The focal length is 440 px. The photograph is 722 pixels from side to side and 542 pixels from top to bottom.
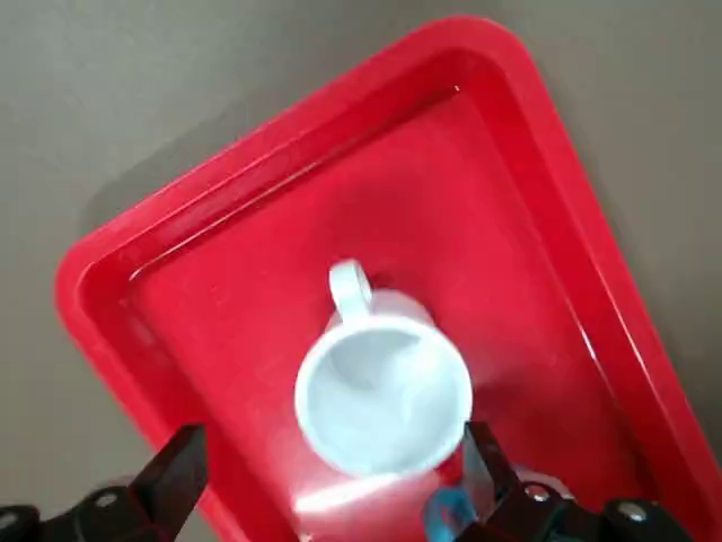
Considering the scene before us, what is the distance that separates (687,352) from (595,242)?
10.9 centimetres

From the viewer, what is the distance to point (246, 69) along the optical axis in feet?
0.738

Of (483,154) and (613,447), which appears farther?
(613,447)

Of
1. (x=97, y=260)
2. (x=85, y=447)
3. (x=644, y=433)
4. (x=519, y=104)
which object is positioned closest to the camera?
(x=519, y=104)

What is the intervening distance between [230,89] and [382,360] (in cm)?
16.3

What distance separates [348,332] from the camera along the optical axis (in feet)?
0.603

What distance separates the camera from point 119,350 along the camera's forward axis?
234 mm

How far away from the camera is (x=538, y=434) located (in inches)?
10.42

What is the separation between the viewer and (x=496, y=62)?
19.3 centimetres

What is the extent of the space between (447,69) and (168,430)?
0.238m

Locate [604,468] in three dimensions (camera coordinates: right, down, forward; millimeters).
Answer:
(150, 121, 268)

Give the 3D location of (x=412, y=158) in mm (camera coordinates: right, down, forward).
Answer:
(26, -61, 231)

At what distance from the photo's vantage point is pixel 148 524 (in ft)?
0.269

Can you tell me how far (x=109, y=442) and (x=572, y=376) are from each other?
0.946 ft

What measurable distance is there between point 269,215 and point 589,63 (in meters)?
0.185

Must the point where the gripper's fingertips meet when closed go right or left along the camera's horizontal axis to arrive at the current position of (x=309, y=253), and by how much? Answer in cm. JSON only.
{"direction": "left", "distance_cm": 2.1}

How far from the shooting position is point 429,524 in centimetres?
24.8

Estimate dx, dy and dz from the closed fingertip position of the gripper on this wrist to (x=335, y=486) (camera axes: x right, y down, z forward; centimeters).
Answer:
(-0.8, 8.0, 12.0)

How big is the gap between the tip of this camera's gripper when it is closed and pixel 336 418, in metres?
0.057

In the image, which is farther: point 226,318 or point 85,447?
point 85,447

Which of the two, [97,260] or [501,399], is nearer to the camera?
[97,260]

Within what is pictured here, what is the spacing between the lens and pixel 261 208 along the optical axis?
0.238 m

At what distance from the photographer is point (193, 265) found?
24.6cm

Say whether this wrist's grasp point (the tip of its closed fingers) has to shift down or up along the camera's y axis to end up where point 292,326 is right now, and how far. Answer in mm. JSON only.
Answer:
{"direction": "up", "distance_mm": 23}

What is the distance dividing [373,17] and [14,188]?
0.711 feet

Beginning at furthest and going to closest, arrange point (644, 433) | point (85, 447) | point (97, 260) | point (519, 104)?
point (85, 447) > point (644, 433) > point (97, 260) > point (519, 104)

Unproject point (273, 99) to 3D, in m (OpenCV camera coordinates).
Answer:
(-0.047, -0.091, 0.228)
